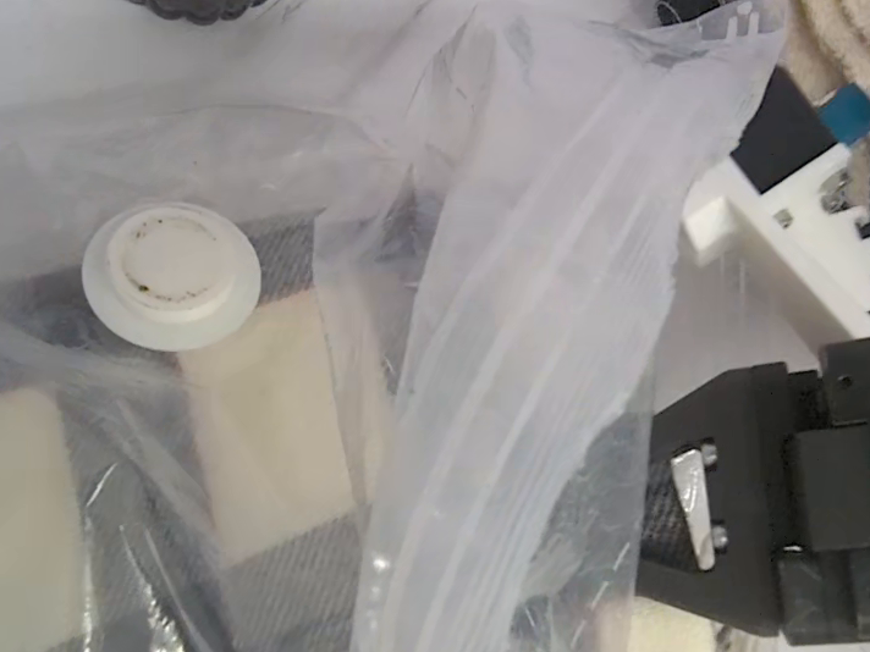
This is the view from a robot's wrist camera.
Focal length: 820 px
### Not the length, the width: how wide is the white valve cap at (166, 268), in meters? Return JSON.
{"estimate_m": 0.066}

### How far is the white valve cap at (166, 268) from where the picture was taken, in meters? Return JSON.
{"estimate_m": 0.326}

